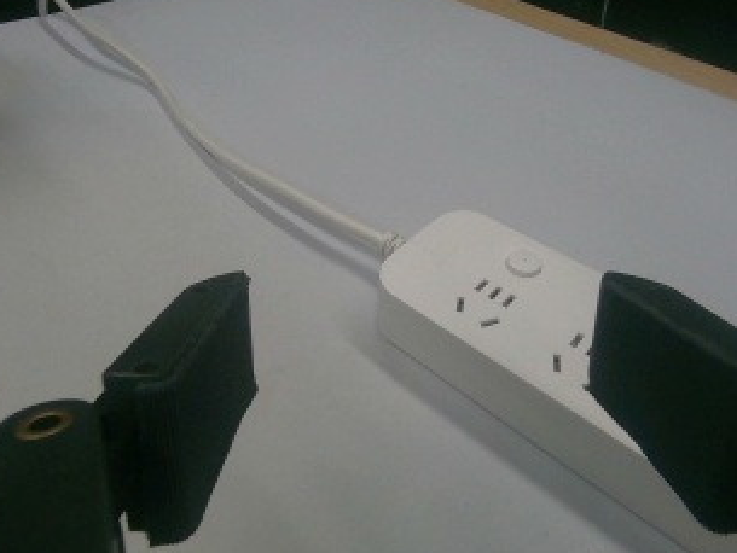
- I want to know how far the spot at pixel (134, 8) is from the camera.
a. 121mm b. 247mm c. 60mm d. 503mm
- d. 503mm
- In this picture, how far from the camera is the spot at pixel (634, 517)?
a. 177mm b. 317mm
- a. 177mm
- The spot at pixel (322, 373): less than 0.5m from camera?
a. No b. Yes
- b. Yes
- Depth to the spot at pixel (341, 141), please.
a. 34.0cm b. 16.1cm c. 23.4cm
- a. 34.0cm
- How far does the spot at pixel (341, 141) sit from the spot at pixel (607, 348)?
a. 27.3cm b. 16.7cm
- a. 27.3cm
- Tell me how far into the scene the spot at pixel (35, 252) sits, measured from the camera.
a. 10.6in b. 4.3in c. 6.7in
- a. 10.6in
